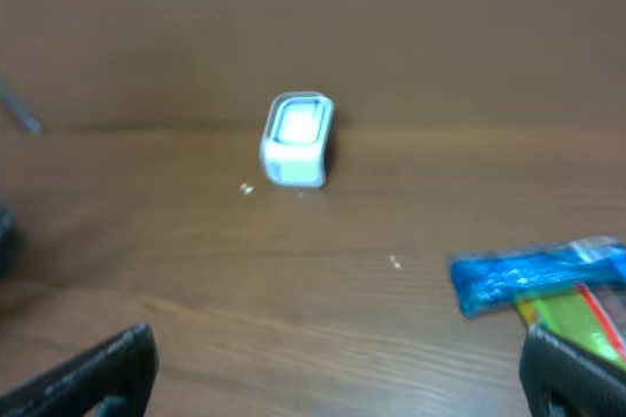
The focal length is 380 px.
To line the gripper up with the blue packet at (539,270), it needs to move 0.20 m right.
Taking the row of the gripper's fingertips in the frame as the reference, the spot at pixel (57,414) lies below it.
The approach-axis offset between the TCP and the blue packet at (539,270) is 0.25 m.
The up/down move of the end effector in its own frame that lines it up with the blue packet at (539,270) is 0.14 m down.
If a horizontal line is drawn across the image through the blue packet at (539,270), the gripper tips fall below it.
